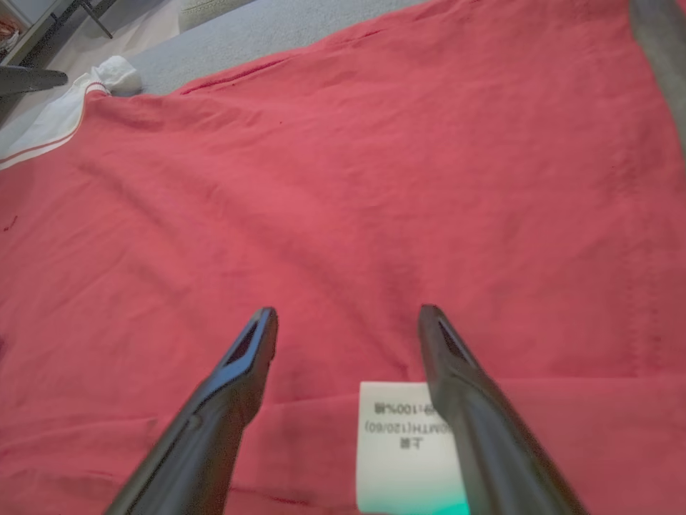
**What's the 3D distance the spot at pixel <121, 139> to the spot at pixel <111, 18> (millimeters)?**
2389 millimeters

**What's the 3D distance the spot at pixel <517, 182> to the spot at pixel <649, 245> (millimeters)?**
41 millimeters

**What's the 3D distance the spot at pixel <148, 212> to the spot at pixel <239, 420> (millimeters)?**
145 millimeters

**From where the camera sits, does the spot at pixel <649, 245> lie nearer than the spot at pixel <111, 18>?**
Yes

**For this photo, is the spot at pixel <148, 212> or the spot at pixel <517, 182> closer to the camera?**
The spot at pixel <517, 182>

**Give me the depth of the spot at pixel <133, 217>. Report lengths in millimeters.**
188 millimeters

